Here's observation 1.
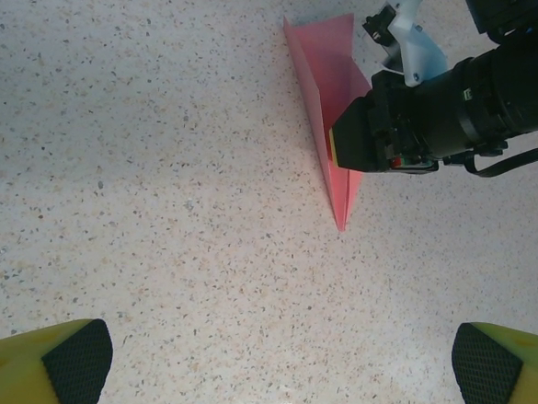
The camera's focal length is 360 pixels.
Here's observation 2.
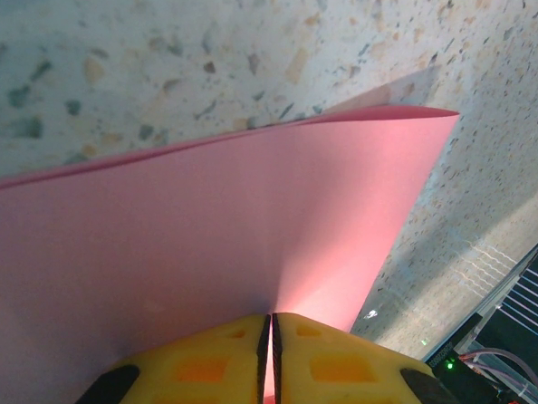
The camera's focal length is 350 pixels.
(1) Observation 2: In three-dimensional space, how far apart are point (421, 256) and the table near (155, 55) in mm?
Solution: I get 149 millimeters.
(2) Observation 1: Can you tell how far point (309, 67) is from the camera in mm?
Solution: Point (309, 67) sits about 344 millimeters away.
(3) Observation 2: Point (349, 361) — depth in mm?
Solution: Around 68 millimeters.
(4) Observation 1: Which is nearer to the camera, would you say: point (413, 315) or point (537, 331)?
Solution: Going with point (413, 315).
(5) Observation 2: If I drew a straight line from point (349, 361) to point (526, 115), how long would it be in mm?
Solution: That's roughly 139 millimeters.
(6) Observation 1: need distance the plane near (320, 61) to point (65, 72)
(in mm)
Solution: Estimated: 229 millimeters.
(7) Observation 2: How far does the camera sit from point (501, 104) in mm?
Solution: The depth is 122 millimeters.
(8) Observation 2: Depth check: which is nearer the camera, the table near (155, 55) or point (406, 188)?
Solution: The table near (155, 55) is in front.
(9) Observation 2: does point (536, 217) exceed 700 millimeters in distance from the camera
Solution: No.
